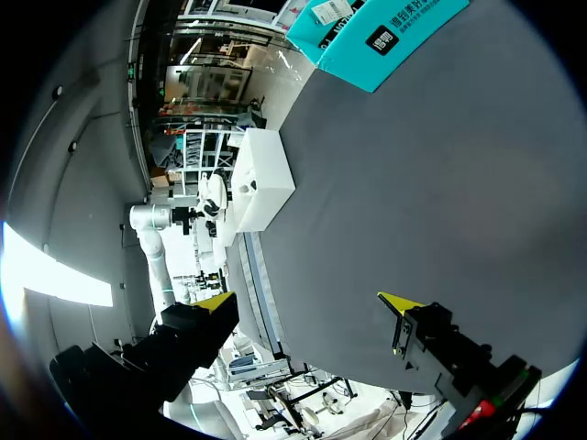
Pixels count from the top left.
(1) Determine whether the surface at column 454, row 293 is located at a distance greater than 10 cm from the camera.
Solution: Yes.
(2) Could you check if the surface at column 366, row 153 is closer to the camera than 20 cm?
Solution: No.
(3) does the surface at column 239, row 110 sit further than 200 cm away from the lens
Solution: Yes.
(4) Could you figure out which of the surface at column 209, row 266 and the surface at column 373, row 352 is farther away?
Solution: The surface at column 209, row 266.
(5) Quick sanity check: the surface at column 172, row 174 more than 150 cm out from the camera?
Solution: Yes.
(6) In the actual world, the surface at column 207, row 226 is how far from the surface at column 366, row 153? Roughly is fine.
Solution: 438 cm.
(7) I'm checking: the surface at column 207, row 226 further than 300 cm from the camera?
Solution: Yes.
